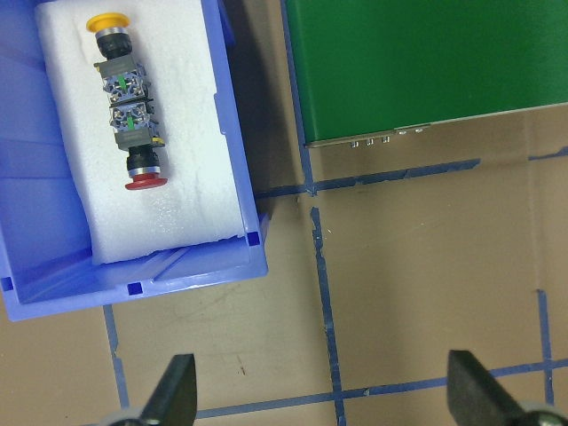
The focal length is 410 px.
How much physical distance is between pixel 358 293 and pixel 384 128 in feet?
0.605

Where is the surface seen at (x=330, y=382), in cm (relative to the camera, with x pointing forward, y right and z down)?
(45.9, 4.9, 18.8)

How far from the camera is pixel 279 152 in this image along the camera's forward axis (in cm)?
43.4

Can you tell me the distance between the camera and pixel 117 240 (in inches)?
16.05

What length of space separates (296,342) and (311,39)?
308 millimetres

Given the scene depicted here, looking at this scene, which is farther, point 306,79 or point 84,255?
point 84,255

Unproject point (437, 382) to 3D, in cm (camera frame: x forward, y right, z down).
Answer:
(46.1, 17.0, 18.9)

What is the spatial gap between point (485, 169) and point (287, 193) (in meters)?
0.211

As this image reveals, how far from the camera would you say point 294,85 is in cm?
42.6

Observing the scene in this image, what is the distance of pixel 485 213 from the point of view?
1.452 ft

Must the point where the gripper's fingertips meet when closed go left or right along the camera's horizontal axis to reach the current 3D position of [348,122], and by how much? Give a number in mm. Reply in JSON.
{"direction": "right", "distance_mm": 42}

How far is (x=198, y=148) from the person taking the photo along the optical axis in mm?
403

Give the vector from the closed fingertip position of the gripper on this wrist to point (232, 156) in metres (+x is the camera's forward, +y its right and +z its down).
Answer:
(0.142, -0.052, -0.100)

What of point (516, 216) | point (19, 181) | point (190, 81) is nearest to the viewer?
point (19, 181)

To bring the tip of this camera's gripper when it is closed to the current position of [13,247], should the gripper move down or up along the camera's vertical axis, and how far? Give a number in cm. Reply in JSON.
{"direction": "up", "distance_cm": 3.3}

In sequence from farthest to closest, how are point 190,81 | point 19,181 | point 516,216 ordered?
point 516,216, point 190,81, point 19,181

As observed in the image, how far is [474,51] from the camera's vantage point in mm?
357

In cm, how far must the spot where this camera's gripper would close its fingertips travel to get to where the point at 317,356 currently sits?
31.3

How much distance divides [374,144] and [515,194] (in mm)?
161

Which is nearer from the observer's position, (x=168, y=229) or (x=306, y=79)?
(x=306, y=79)

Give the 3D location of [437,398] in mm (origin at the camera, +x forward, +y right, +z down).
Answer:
(462, 170, 206)

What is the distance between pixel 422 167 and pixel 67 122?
14.23 inches

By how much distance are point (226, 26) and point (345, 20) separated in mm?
102

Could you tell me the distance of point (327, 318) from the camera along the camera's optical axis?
45.2cm

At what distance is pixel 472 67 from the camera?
358mm

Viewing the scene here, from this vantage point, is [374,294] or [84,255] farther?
[374,294]

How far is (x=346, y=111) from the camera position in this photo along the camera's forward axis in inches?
14.19
